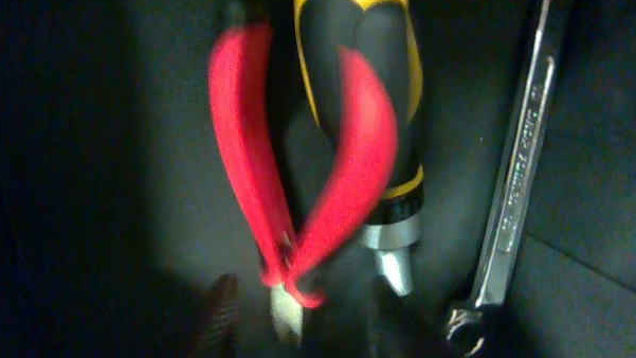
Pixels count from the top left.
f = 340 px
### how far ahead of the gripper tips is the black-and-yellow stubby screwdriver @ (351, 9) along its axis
1.0 centimeters.

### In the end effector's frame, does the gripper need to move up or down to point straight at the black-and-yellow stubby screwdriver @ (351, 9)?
Up.

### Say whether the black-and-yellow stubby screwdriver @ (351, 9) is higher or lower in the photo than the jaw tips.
Higher.

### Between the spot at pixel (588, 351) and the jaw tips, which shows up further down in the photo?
The spot at pixel (588, 351).

